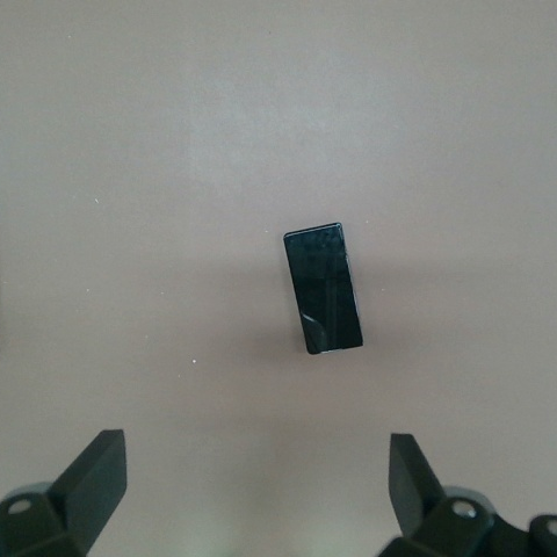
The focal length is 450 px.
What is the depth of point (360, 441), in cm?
60.0
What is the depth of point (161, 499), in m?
0.626
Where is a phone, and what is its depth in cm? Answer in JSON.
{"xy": [316, 250], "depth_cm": 54.6}
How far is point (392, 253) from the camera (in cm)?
55.1
